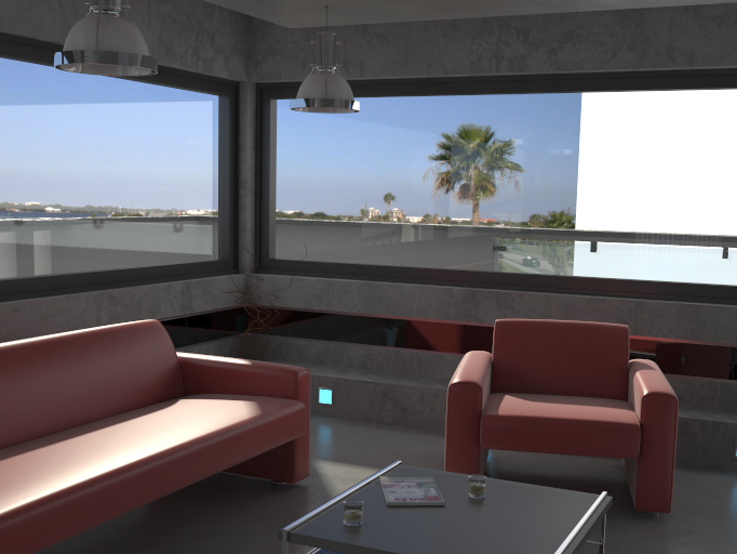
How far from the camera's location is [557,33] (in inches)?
254

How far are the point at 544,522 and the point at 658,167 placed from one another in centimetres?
352

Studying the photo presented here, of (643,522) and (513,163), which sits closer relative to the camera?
(643,522)

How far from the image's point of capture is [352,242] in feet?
24.3

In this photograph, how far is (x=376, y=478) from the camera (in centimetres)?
405

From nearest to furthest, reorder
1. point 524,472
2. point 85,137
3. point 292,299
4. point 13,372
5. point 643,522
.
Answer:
point 13,372
point 643,522
point 524,472
point 85,137
point 292,299

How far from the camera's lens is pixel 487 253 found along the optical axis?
6.95m

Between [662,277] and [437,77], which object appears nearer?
[662,277]

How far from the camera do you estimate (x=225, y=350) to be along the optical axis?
7419mm

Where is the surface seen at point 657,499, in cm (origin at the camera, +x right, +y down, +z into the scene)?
(148, 114, 484)

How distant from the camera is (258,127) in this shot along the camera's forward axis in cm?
763

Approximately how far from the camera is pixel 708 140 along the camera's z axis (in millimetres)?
6250

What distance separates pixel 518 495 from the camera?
3873 mm

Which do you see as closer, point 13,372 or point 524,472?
point 13,372

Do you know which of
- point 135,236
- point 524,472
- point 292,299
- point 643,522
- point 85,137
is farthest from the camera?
point 292,299

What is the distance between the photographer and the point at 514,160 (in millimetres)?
6818

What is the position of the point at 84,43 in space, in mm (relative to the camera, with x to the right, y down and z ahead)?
(-1058, -867, 3625)

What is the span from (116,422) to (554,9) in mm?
3168

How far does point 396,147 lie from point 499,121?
82 cm

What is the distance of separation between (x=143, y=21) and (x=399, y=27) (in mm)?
1791

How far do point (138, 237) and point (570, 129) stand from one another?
3067 mm

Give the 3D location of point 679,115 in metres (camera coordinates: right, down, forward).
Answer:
(2.04, -1.06, 6.32)

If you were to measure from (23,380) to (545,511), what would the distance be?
244 cm
